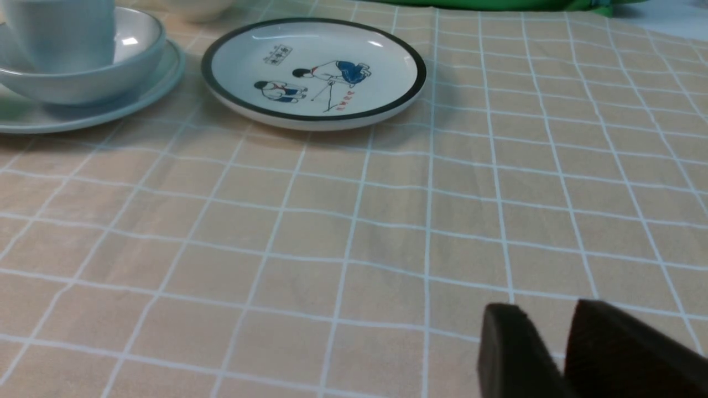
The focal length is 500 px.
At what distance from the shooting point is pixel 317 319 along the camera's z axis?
266 millimetres

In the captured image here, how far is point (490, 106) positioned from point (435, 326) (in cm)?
24.4

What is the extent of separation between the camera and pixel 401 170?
0.367 m

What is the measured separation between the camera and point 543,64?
511mm

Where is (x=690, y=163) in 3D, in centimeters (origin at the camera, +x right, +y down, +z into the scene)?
(25.8, -3.5, 39.8)

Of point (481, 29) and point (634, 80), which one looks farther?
point (481, 29)

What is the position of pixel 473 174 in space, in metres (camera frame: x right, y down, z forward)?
(0.081, -0.025, 0.369)

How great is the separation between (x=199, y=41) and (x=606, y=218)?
1.318 feet

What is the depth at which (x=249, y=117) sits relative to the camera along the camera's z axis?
0.378 meters

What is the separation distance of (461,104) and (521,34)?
0.584 feet

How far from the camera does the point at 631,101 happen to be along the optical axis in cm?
46.7

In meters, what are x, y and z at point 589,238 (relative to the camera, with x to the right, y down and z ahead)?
(0.147, 0.020, 0.327)

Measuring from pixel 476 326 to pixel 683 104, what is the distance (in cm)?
34.7

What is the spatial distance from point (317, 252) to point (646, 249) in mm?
210

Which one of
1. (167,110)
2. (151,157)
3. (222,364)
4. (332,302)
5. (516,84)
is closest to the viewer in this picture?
(222,364)

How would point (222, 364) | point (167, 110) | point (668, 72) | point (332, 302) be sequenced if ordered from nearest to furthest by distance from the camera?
1. point (222, 364)
2. point (332, 302)
3. point (167, 110)
4. point (668, 72)

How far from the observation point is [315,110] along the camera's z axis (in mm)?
409

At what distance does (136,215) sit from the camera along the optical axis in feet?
1.031

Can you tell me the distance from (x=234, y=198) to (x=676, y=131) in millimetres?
371

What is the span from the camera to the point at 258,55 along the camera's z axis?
47.0 centimetres

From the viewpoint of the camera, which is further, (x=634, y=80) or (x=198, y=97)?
(x=634, y=80)

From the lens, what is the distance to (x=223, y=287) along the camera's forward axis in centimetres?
27.8

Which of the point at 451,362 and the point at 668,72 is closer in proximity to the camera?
the point at 451,362
